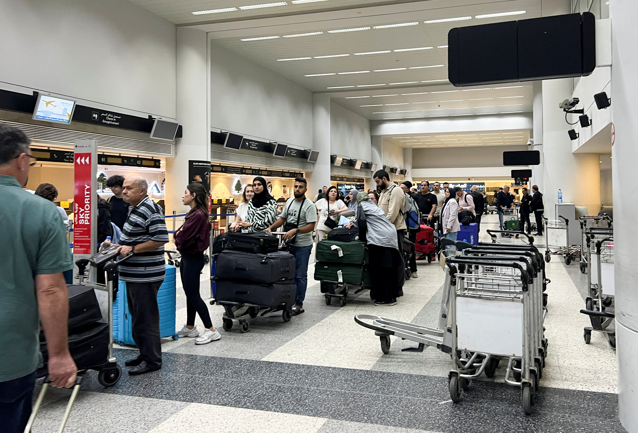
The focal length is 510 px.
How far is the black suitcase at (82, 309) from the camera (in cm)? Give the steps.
Edges: (74, 284), (74, 332)
Actual size ≈ 34.5 cm
Apparent size = 332 - 284 = 48 px
Depth = focal length * actual size / apparent size = 510 * 34.5 / 48 = 366.6 cm
